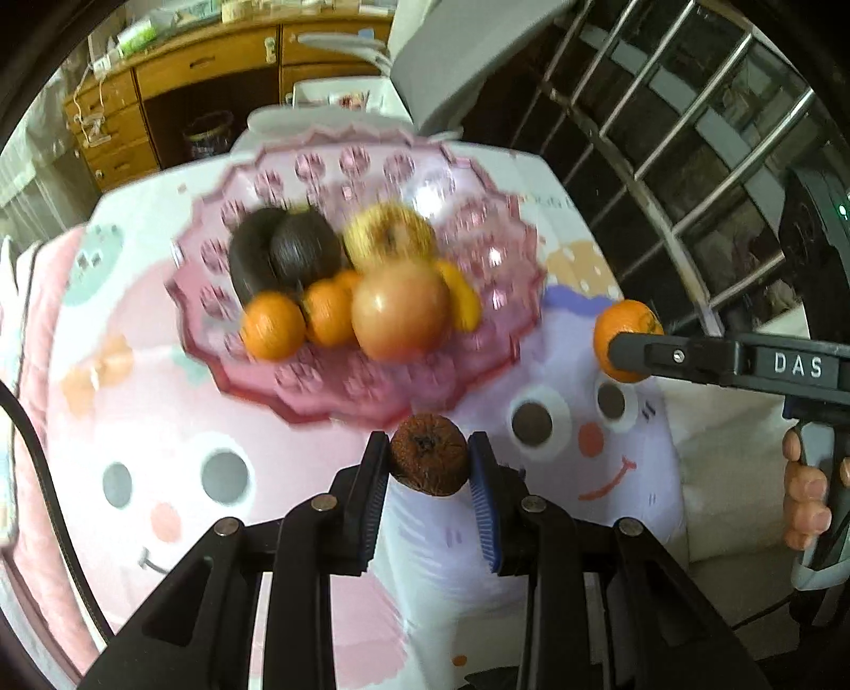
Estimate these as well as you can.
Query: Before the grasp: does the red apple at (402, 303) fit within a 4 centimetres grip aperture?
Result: Nope
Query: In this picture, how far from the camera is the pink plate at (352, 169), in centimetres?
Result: 27.0 centimetres
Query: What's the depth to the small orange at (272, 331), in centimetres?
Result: 17.0 centimetres
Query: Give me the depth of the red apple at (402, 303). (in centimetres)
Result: 17.5 centimetres
